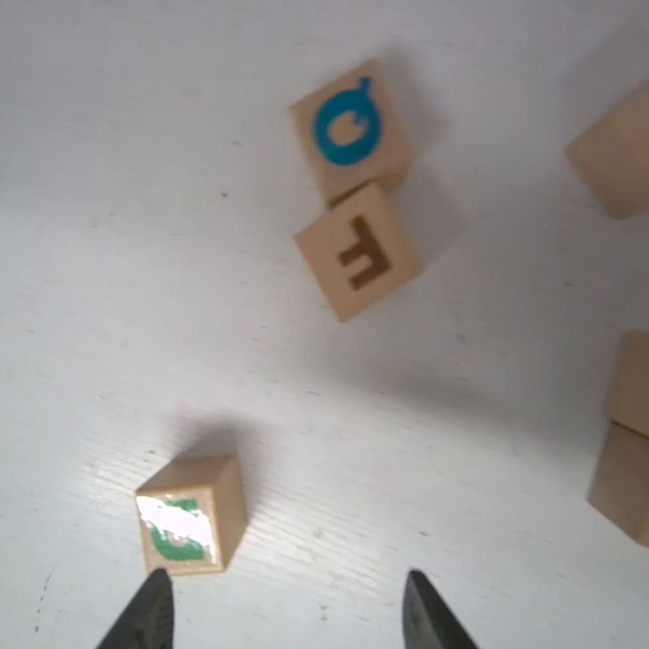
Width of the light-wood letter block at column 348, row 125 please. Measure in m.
roughly 0.030 m
